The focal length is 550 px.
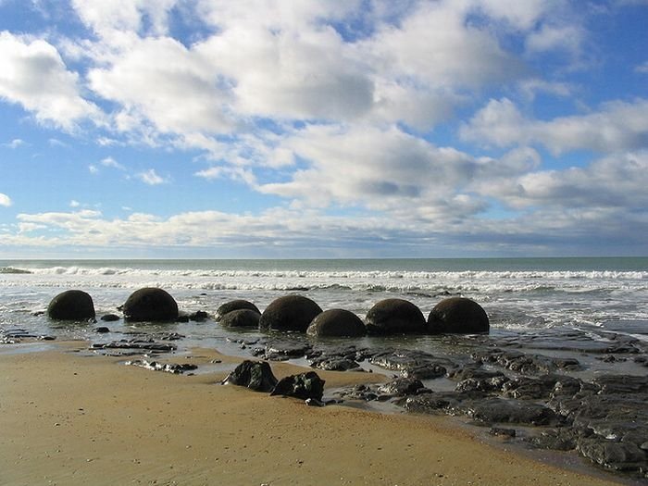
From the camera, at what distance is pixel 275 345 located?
13547 millimetres

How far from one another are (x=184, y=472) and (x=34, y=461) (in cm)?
153

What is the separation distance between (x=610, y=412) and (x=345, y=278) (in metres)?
41.3

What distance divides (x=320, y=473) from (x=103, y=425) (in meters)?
2.95

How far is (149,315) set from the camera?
63.2ft

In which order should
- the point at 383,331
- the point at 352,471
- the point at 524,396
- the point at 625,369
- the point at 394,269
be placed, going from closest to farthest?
1. the point at 352,471
2. the point at 524,396
3. the point at 625,369
4. the point at 383,331
5. the point at 394,269

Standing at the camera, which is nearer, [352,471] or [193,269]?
[352,471]

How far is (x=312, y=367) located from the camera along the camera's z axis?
36.0 feet

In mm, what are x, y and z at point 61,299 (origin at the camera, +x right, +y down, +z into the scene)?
(-9187, 1977, 19391)

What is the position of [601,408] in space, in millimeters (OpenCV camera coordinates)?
(3707, 2216, 7406)

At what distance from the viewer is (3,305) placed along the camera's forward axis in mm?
23203

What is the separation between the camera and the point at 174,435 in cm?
620

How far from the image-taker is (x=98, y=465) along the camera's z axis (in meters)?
5.27

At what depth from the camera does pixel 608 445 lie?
5887 mm

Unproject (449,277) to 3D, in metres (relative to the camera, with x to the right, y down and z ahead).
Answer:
(10.64, 2.91, 47.00)

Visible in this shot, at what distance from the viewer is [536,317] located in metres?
19.4

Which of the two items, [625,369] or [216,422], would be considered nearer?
[216,422]

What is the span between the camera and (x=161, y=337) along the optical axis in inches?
597

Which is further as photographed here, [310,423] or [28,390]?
[28,390]

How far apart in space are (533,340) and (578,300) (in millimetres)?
12796

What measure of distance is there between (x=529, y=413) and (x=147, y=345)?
929 cm

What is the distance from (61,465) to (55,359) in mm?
6737

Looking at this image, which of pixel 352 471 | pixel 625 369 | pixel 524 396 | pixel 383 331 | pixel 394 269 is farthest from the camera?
pixel 394 269
